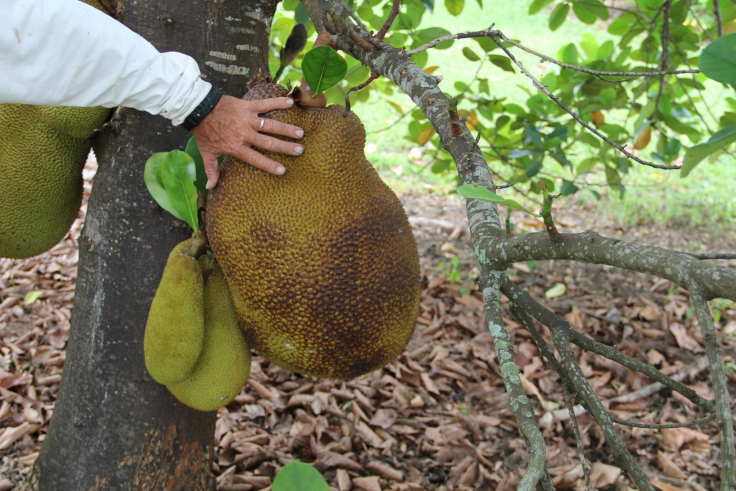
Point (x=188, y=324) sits 129 cm from the camera.
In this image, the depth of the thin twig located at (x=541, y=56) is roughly 120 cm.
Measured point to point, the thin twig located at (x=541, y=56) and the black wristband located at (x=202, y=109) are 54 cm apart.
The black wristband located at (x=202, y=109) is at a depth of 132 cm.
